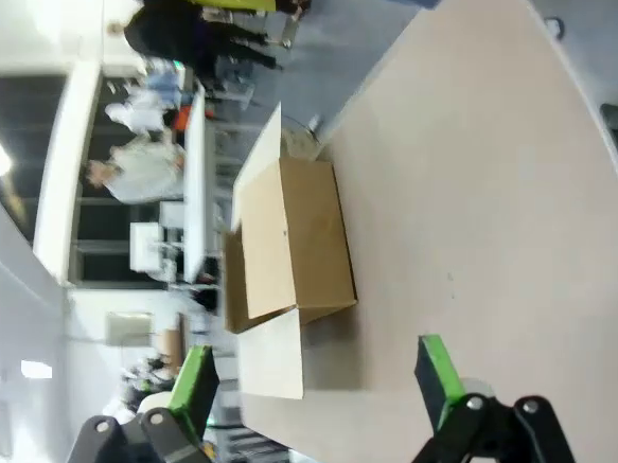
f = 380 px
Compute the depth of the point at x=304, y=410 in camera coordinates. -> Around 73 cm
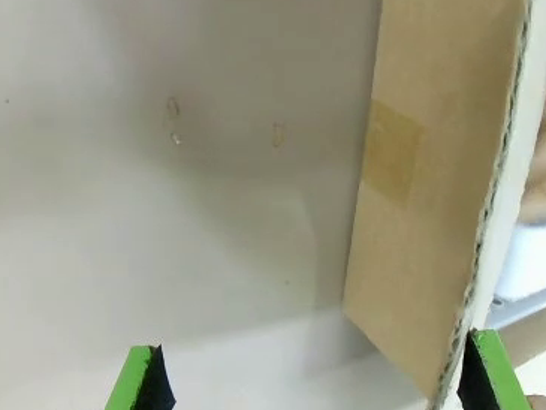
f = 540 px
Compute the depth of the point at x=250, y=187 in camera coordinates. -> Around 27 cm
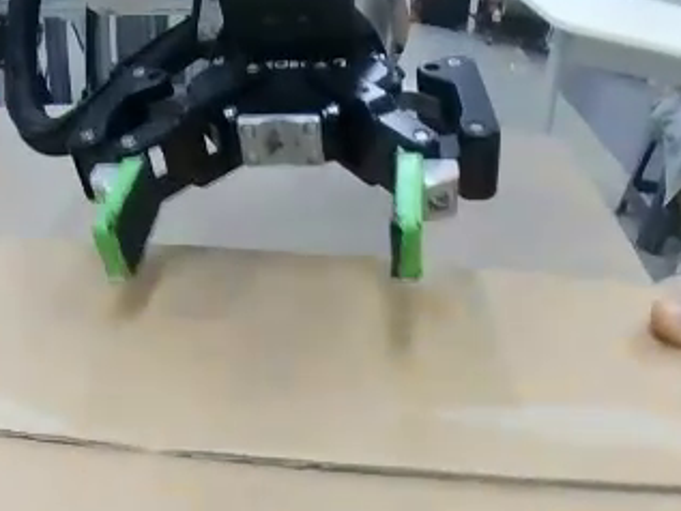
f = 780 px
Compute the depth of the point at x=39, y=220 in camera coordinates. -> Around 53 cm
